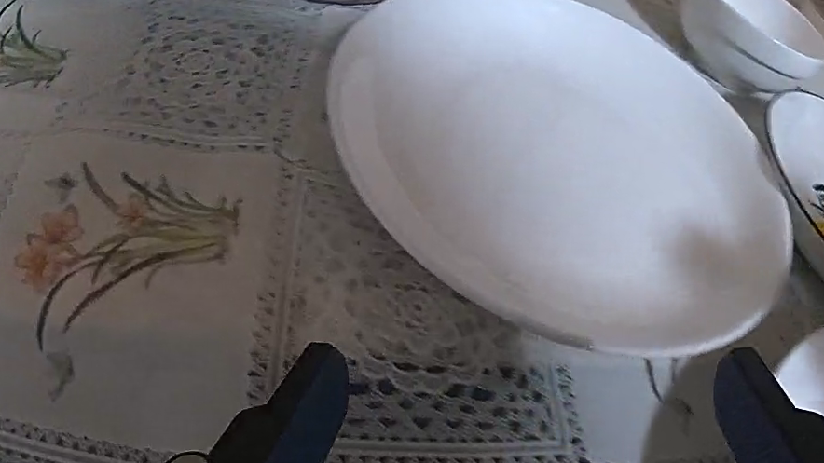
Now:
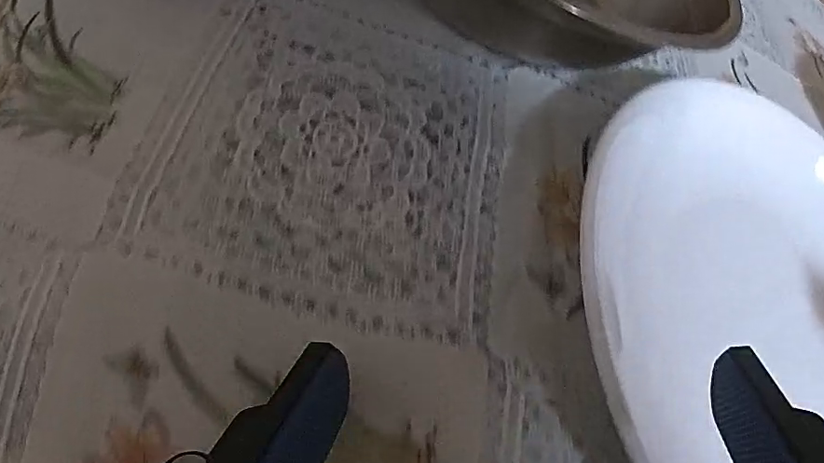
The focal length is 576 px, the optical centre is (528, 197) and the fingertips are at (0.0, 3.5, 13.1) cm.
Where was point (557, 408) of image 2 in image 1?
[333, 190]
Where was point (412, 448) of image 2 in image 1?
[224, 212]
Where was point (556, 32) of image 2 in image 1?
out of view
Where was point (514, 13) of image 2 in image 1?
out of view
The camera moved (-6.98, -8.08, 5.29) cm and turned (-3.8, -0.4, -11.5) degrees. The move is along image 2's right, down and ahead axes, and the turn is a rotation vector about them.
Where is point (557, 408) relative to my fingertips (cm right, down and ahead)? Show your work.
Same point in image 1: (333, 190)
Lens distortion: small
With the camera's turn undone = (333, 190) rotated by (3.8, 0.4, 11.5) degrees = (346, 114)
Disparity in y = 114 - 408 = -294 px
Pixels from centre = 114 - 197 = -83 px
Depth = (focal length * move down - pixels from centre * move ahead) / disparity = (576 * (-8.08) - (-83) * 5.29) / (-294) = (-4654.08 - (-439.07)) / (-294) = -4215.01 / (-294) = 14.3 cm
Right of the camera: about 0.8 cm
Down from the camera: about 5.5 cm
Offset = (right, down, depth) - fingertips = (0.8, 5.5, 14.3) - (0.0, 3.5, 13.1) = (0.8, 2.0, 1.2) cm
Between the fingers? no
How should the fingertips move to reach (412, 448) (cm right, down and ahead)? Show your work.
Same point in image 1: (224, 212)
Lens distortion: too large to triangulate
Estimated depth: about 11.5 cm
Right of the camera: about -2.5 cm
Down from the camera: about 5.5 cm
Offset = (right, down, depth) - fingertips = (-2.5, 5.5, 11.5) - (0.0, 3.5, 13.1) = (-2.5, 2.0, -1.6) cm
Between the fingers? maybe
